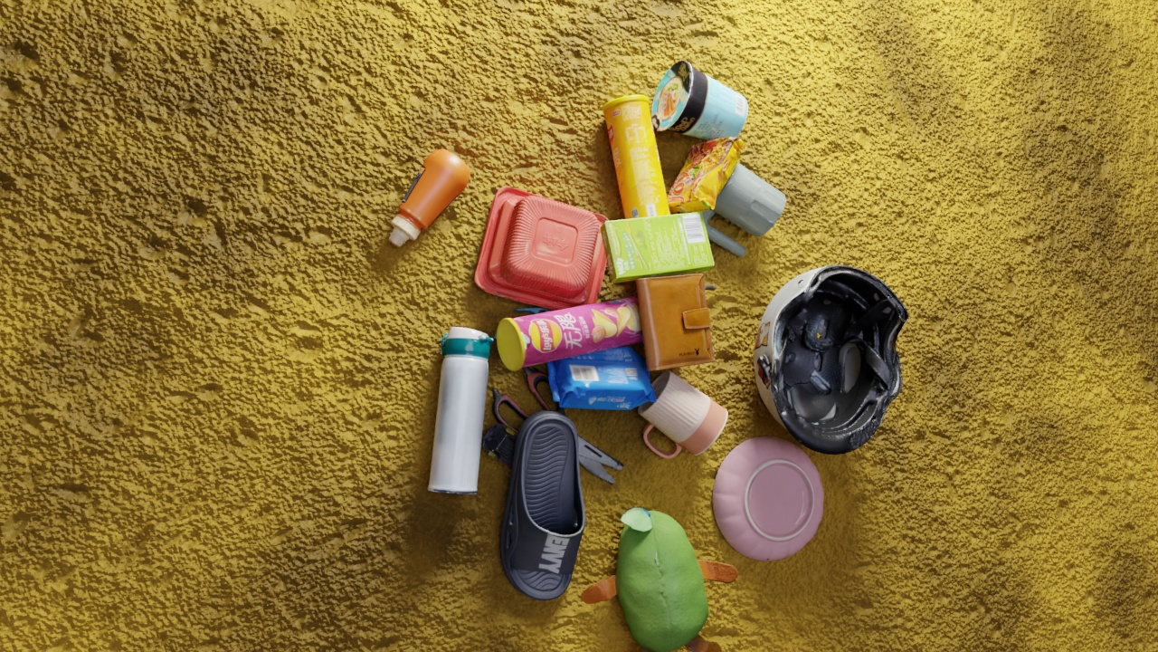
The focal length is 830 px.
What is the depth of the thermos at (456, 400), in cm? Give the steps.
Opposite edges: (468, 327), (451, 493)
Real size across the line of sight ≈ 22.7 cm
Apparent size = √((468 − 451)² + (493 − 327)²) = 167 px
Distance = focal length × real size / apparent size = 830 × 22.7 / 167 = 112.8 cm
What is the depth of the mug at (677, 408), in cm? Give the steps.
Opposite edges: (652, 383), (722, 431)
Real size across the line of sight ≈ 12.5 cm
Apparent size = √((722 − 652)² + (431 − 383)²) = 85 px
Distance = focal length × real size / apparent size = 830 × 12.5 / 85 = 122.1 cm
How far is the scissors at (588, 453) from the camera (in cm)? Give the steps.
Opposite edges: (525, 378), (614, 482)
Real size across the line of sight ≈ 19.8 cm
Apparent size = √((614 − 525)² + (482 − 378)²) = 137 px
Distance = focal length × real size / apparent size = 830 × 19.8 / 137 = 120.0 cm
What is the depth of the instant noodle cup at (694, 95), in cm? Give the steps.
Opposite edges: (651, 105), (748, 105)
Real size across the line of sight ≈ 14.9 cm
Apparent size = 748 − 651 = 97 px
Distance = focal length × real size / apparent size = 830 × 14.9 / 97 = 127.5 cm
